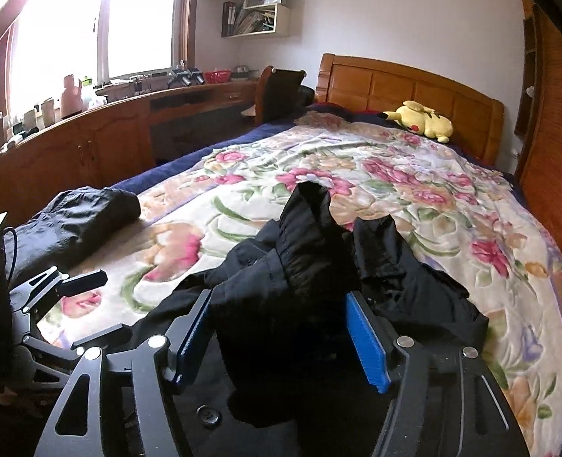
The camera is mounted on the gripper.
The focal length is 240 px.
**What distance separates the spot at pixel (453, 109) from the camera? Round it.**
118 centimeters

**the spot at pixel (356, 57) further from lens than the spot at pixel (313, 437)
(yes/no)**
yes

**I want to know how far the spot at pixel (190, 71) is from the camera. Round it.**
133 centimeters

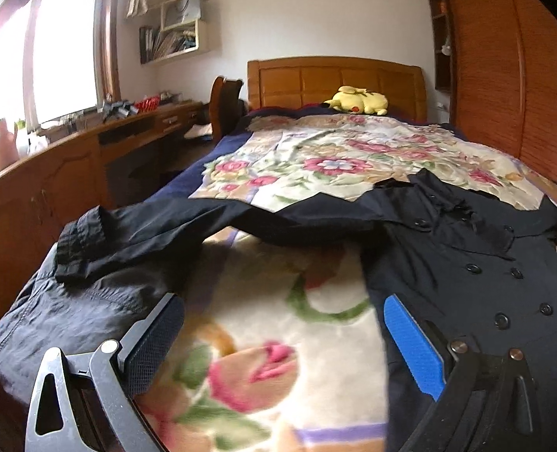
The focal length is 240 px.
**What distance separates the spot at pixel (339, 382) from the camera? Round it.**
16 centimeters

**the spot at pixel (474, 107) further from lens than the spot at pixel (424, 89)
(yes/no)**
no

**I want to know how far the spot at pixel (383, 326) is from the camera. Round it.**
21 centimeters

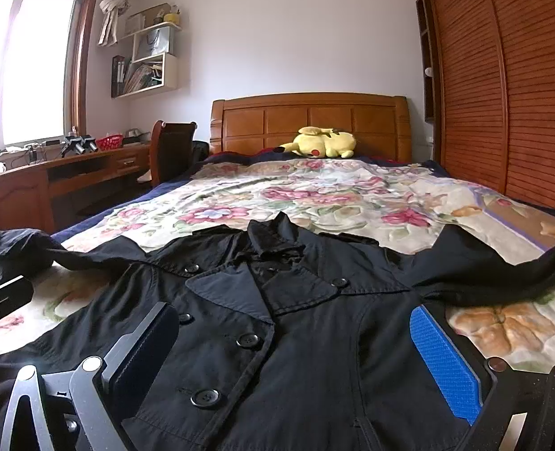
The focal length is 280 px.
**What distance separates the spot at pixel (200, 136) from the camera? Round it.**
207 centimeters

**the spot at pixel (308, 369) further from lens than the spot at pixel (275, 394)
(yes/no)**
yes

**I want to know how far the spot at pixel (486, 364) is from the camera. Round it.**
6 centimeters

